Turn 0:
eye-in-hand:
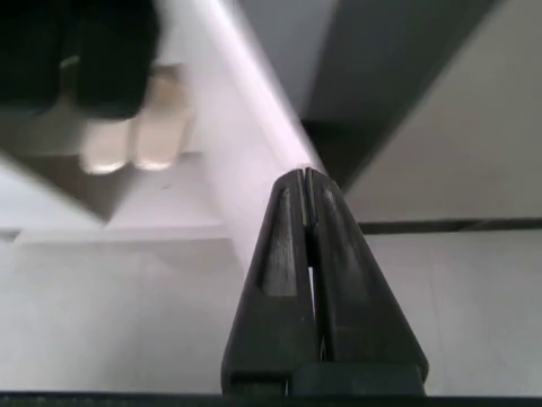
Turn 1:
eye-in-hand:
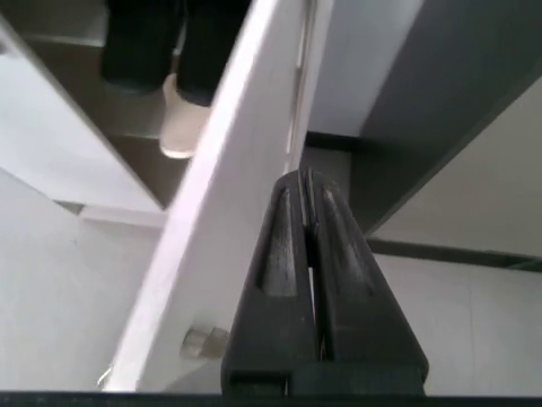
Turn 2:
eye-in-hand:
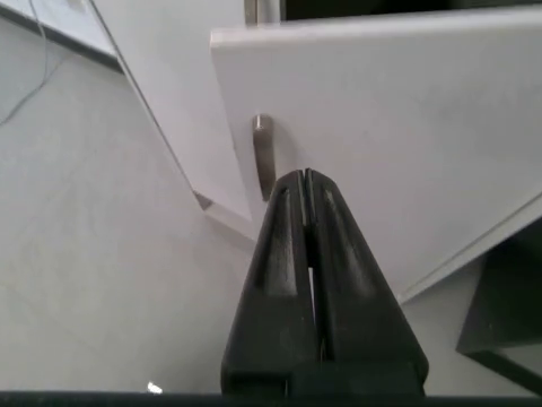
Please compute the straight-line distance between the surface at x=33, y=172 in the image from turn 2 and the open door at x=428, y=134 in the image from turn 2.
About 1310 mm.
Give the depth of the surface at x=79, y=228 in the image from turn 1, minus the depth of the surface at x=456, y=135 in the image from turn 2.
728 mm.
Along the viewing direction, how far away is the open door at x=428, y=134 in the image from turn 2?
About 309 mm.
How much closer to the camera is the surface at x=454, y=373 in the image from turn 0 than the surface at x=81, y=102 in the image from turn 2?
443 mm.
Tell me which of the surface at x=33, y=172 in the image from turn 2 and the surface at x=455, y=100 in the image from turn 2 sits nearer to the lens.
The surface at x=455, y=100 in the image from turn 2.
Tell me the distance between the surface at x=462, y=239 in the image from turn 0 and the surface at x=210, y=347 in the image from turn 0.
About 716 mm.
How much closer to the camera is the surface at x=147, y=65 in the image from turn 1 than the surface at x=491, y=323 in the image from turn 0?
473 mm.
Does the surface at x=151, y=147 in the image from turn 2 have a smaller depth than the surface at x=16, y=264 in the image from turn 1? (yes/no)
No.
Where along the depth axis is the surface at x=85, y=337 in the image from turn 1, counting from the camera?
About 941 mm.
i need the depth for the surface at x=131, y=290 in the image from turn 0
About 938 mm.
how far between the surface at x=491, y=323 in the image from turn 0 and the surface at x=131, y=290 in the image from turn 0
About 925 mm.
